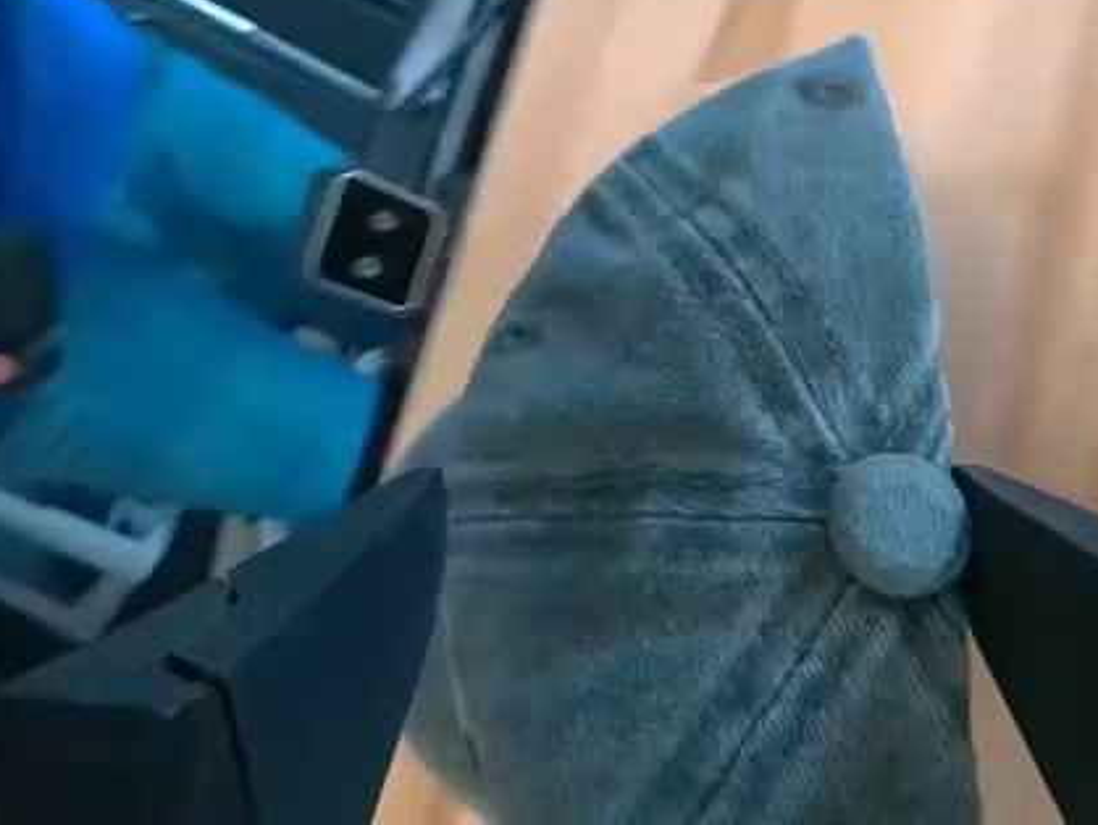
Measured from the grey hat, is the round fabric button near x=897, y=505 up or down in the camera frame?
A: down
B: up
B
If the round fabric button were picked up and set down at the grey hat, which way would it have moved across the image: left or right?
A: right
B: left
B
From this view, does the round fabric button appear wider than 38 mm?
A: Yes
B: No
B
